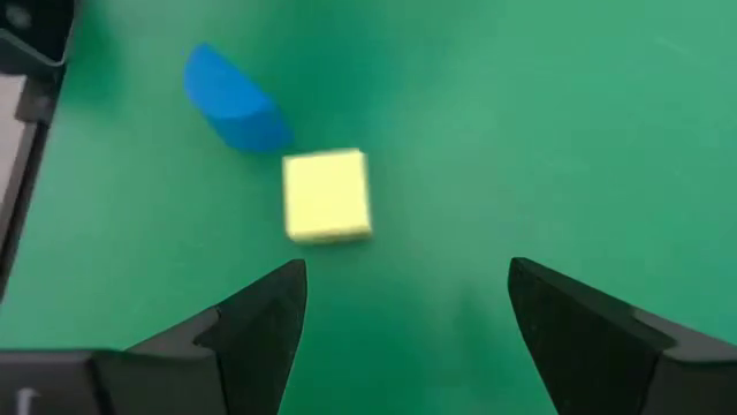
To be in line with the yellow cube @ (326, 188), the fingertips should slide 3cm to the left.
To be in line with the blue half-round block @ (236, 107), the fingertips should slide 6cm to the left.
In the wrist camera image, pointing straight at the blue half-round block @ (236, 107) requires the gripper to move up.
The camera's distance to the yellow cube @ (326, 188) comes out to 14cm.
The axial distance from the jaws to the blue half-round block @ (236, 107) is 5cm.
